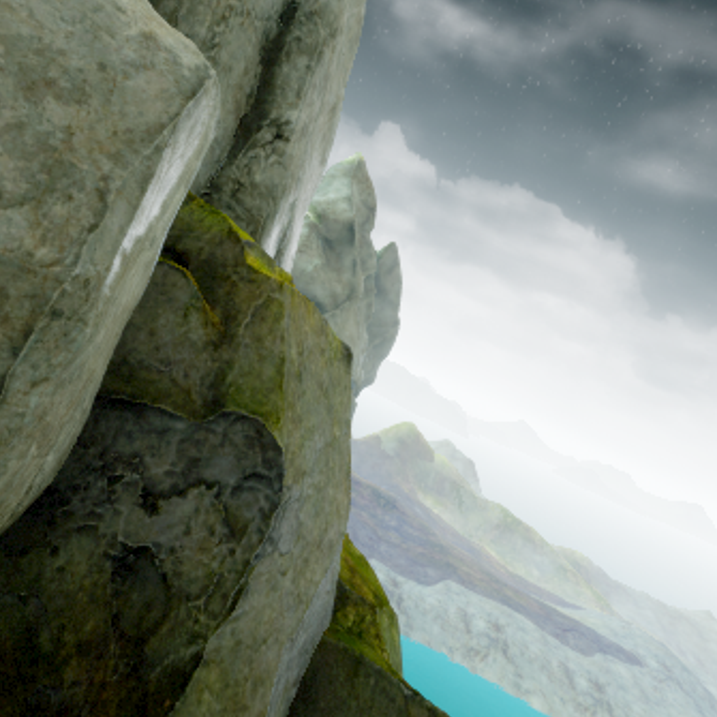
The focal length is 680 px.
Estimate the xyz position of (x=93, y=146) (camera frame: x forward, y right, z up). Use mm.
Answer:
(4673, -1944, 1550)

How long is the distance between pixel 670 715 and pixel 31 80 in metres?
60.8

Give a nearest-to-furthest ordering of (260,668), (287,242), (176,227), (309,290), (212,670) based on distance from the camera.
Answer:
(212,670), (260,668), (176,227), (287,242), (309,290)

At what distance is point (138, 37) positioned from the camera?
501 centimetres

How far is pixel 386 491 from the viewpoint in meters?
69.0

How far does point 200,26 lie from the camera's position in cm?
982

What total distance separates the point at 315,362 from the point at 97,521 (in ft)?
12.3

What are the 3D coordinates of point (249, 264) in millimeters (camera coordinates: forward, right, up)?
(9686, -1613, 1392)

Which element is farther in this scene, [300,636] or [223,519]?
[300,636]

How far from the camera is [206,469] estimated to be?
8.60 meters

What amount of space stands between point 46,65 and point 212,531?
19.4 ft

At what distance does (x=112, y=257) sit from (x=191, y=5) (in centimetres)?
672

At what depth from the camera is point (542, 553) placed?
261 feet

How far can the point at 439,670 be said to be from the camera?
157ft

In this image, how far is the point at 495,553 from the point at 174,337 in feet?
240

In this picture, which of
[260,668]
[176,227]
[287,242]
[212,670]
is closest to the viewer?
[212,670]

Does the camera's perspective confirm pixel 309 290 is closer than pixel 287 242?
No

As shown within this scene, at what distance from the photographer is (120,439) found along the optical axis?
8.09 meters

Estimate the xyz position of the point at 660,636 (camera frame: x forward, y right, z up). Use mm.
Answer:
(82694, 32204, -29657)

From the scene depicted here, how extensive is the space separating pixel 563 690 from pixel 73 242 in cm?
5354

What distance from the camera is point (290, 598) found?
9614mm

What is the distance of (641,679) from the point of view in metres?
56.3

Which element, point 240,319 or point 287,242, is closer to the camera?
point 240,319
